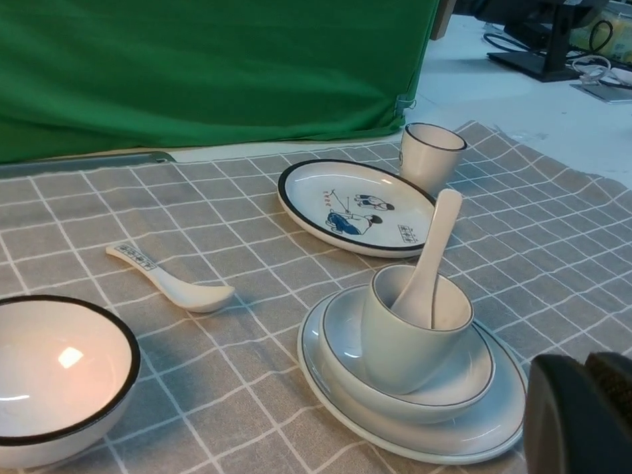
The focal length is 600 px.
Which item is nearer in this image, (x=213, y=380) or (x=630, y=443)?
(x=630, y=443)

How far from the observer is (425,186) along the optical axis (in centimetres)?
73.2

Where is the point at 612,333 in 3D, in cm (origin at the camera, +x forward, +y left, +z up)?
(58.6, -29.4, -9.5)

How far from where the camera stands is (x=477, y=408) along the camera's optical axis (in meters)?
0.445

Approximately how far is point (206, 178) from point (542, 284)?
38.0 cm

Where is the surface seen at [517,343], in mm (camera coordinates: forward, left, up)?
(540, -183, -97)

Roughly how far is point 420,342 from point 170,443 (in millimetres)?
169

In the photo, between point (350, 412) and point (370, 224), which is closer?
point (350, 412)

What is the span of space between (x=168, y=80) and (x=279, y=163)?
0.516ft

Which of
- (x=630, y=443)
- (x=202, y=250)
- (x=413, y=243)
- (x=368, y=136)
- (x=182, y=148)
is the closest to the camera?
(x=630, y=443)

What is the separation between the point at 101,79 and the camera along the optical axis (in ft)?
2.058

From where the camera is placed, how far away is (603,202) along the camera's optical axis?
34.46 inches

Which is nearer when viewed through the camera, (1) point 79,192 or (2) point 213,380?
(2) point 213,380

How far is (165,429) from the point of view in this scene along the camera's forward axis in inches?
15.21

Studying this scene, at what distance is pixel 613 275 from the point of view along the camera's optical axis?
0.691 m

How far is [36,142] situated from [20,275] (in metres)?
0.194

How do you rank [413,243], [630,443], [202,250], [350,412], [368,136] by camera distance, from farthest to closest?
[368,136]
[413,243]
[202,250]
[350,412]
[630,443]

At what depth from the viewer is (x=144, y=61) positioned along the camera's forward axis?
646 mm

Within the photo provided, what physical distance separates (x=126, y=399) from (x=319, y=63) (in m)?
0.555

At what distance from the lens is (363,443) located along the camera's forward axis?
1.325 ft

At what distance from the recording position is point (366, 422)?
1.320ft

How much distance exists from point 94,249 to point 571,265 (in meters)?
0.513

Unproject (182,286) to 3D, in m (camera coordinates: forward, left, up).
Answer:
(0.494, 0.108, -0.040)
